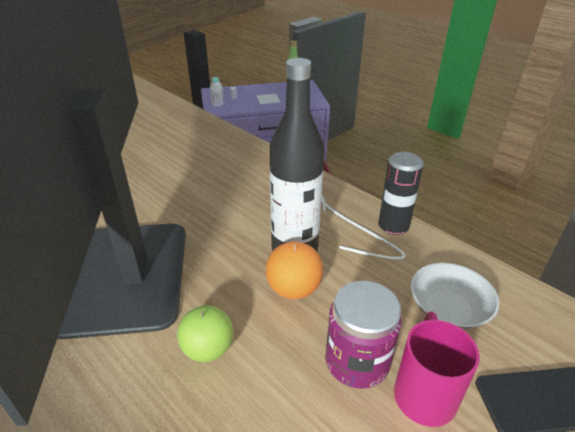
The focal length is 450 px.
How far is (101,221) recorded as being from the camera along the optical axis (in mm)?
784

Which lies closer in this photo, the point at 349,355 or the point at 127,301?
the point at 349,355

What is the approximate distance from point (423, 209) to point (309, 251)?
1.81 m

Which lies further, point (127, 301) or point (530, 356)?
point (127, 301)

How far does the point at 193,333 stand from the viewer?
1.740 ft

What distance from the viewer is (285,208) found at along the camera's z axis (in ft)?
2.11

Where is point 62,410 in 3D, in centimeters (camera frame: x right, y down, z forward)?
(-25.6, 22.2, 51.5)

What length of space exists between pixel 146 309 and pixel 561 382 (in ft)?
1.74

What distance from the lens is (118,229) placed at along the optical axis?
1.945 feet

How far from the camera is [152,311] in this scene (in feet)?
2.02

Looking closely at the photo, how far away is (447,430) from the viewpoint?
499 mm

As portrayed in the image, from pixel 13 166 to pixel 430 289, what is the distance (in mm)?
537

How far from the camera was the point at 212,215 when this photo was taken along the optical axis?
2.622 ft

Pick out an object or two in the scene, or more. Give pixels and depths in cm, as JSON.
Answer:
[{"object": "monitor", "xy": [70, 193], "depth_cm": 47.7}, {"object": "jar", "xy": [362, 334], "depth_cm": 47.6}, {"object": "bowl", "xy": [455, 294], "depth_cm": 65.1}]

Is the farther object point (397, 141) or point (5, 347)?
point (397, 141)

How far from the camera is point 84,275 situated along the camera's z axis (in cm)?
66.8

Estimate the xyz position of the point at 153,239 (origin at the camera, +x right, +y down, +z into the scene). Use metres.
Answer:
(-0.218, 0.039, 0.732)

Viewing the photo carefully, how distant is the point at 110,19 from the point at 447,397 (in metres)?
0.68
